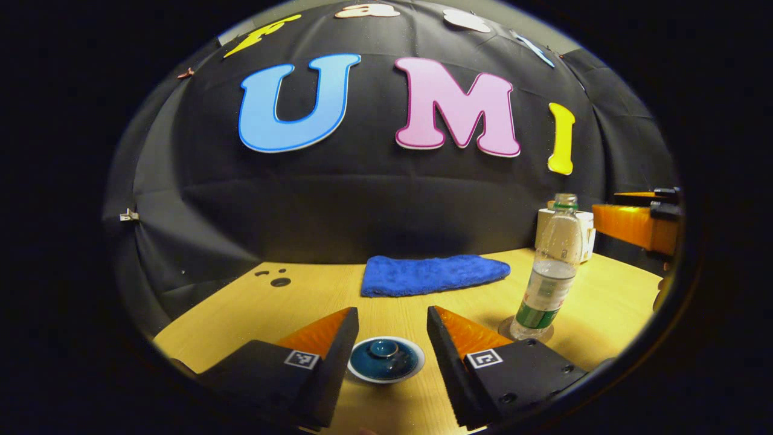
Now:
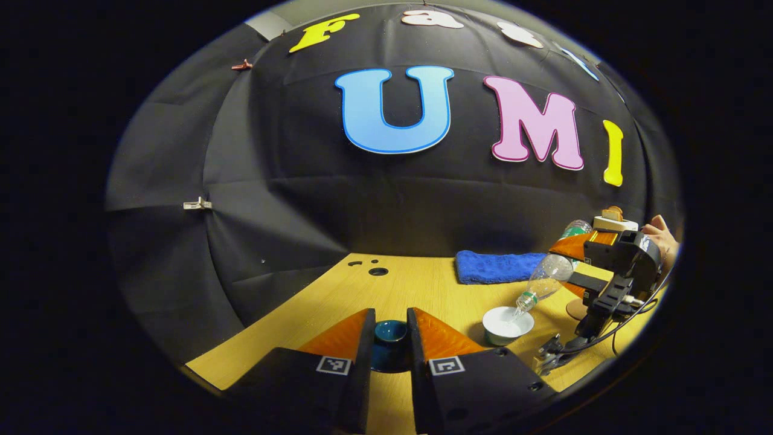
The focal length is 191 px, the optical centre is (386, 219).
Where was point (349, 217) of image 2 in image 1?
[250, 223]
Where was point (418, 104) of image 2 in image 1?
[313, 95]
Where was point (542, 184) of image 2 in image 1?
[465, 174]
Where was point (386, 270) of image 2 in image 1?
[289, 281]
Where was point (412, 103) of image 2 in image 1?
[307, 94]
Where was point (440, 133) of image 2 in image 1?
[333, 123]
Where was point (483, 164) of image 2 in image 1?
[388, 154]
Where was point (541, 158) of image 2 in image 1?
[462, 144]
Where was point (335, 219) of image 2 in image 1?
[238, 226]
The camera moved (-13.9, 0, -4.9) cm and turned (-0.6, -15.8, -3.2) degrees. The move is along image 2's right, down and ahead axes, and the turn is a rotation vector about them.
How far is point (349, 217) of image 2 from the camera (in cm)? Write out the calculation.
Match in image 1: (250, 223)
Lens distortion: too large to triangulate
Depth ≈ 58.9 cm
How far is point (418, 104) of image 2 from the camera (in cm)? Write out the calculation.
Match in image 1: (313, 95)
Lens distortion: too large to triangulate
Depth ≈ 41.7 cm
